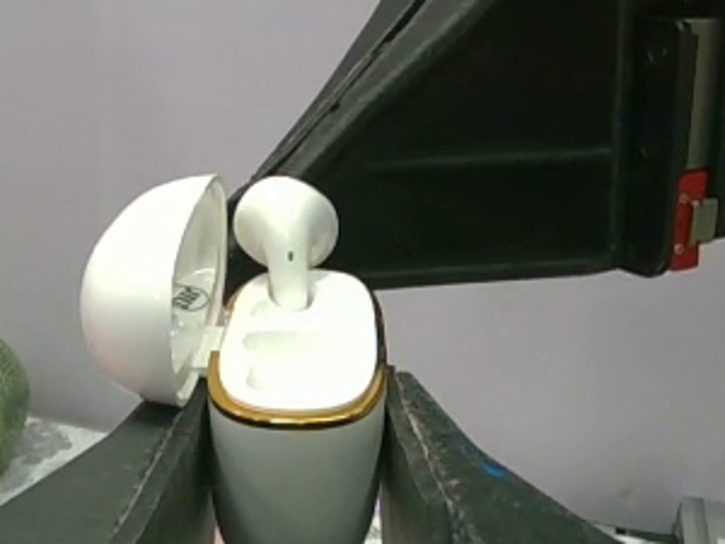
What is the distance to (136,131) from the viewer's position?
2.542ft

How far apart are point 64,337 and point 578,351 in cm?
45.9

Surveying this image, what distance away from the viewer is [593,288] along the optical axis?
0.736 metres

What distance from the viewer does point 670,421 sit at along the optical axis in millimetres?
761

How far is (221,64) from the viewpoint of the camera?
0.738 metres

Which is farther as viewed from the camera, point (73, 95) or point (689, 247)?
point (73, 95)

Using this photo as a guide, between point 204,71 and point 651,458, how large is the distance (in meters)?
0.473

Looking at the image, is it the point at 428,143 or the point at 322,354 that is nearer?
the point at 322,354

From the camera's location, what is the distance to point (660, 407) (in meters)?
0.759

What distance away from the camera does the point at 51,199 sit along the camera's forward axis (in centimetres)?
81.6

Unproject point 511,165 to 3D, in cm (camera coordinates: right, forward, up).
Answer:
(2.9, 18.7, 2.1)

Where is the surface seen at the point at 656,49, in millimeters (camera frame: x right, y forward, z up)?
(55, 180, 42)

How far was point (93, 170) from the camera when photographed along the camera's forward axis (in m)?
0.796

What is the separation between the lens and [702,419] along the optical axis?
0.755 m

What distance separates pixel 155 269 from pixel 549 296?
0.660 meters

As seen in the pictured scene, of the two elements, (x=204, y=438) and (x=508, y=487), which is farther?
(x=204, y=438)

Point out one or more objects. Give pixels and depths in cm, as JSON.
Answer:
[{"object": "earbud", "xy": [283, 230], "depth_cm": 14.7}, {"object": "charging case", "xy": [298, 467], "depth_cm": 11.3}]

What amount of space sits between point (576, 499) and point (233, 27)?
18.71 inches
